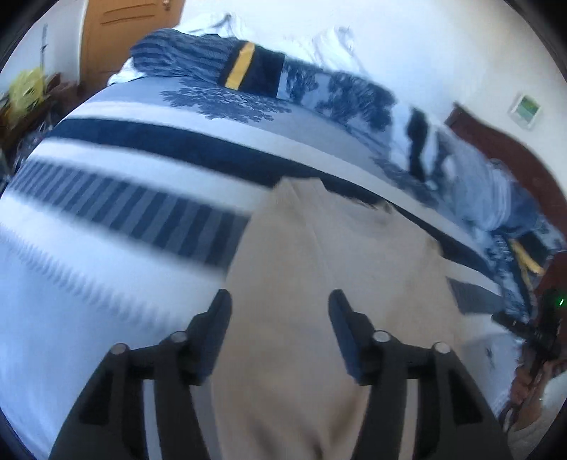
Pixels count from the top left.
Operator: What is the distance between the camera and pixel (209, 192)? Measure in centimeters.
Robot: 29.1
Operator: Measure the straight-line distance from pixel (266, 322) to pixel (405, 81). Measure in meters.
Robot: 1.900
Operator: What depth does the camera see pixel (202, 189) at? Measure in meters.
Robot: 0.290
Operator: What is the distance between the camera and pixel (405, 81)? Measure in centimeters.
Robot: 117.6
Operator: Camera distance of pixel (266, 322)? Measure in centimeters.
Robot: 21.2
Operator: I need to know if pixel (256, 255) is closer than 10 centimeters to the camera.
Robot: no
